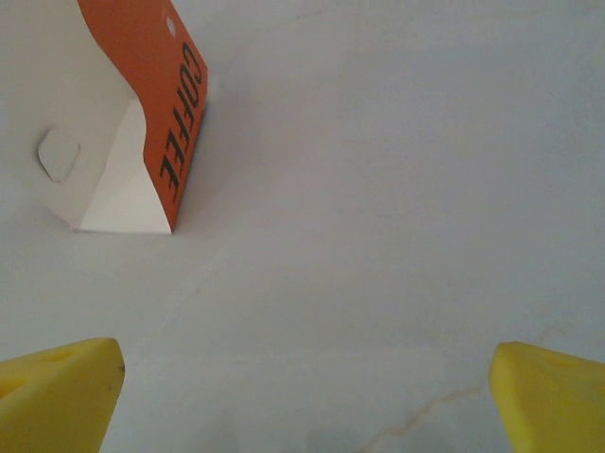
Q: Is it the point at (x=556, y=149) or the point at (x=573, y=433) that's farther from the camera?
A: The point at (x=556, y=149)
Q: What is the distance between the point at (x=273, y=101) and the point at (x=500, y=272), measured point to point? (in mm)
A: 163 millimeters
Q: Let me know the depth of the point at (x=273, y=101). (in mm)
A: 237 millimeters
